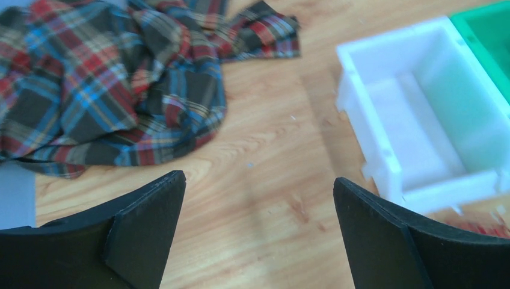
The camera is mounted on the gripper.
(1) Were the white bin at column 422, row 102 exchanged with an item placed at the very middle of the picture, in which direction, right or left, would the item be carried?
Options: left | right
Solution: right
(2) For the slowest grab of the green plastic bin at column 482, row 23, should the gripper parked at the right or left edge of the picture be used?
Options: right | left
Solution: left
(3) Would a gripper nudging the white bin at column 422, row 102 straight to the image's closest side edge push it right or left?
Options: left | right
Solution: right
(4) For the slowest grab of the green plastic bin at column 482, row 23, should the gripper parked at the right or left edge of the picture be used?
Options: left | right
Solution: left
